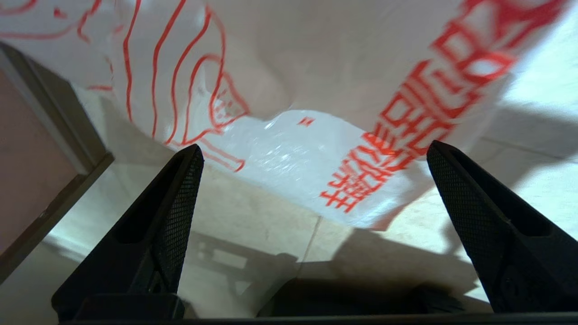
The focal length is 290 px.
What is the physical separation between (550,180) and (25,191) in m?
0.531

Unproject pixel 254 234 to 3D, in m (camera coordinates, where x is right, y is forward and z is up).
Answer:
(-0.050, 0.476, -0.112)

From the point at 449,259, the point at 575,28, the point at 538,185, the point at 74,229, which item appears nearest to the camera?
the point at 575,28

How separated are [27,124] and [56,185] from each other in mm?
87

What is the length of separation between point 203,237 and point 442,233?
1.267 feet

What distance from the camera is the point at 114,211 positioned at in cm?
56.5

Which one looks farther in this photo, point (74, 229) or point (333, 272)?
point (74, 229)

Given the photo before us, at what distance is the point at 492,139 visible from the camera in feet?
0.828

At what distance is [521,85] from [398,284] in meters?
0.350

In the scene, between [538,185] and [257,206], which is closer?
[538,185]

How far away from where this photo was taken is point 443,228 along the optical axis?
35.5cm

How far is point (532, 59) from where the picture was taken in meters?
0.198

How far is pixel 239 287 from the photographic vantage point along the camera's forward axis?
0.659 meters

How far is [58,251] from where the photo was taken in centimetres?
83.1

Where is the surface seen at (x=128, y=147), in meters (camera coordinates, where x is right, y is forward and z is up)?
(-0.213, 0.401, 0.023)

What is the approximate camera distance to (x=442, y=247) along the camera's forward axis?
1.234 feet

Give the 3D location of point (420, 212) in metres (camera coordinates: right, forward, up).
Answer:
(0.161, 0.349, -0.057)

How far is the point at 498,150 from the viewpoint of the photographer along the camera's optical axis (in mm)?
259

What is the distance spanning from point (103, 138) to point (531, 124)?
0.472 meters

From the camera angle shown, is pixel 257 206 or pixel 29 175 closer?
pixel 29 175

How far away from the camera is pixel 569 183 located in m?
0.266

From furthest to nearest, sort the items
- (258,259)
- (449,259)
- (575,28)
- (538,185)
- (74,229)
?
(74,229), (258,259), (449,259), (538,185), (575,28)

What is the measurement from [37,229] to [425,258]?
0.478 m
